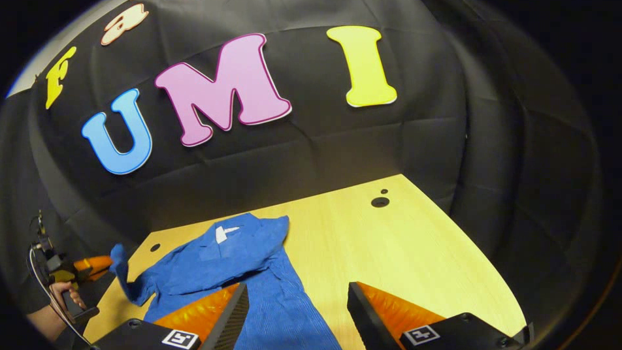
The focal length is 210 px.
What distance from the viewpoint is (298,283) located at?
0.348 meters

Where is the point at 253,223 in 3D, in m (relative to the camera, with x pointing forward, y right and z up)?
(0.587, -0.168, -0.162)

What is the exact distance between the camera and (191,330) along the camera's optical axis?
61 millimetres

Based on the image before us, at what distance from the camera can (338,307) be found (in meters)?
0.283

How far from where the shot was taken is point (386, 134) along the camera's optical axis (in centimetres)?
61.9

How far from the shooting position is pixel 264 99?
53.6cm

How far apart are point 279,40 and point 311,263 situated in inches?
25.21

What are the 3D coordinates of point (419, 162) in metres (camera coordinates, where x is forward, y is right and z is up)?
(0.671, 0.381, 0.058)

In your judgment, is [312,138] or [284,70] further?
[312,138]

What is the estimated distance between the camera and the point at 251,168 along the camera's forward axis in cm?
63.1

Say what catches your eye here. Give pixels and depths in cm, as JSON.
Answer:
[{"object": "tabletop", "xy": [413, 253], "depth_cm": 35.8}, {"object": "garment", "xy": [256, 298], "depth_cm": 32.0}]

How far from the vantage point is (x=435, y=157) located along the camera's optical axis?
66.4 centimetres

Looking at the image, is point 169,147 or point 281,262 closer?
point 281,262

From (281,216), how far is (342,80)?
488 millimetres

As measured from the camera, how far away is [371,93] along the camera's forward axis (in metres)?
0.555

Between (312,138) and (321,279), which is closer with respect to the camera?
(321,279)

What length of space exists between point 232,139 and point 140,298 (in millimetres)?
592

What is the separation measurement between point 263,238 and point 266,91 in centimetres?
44.7
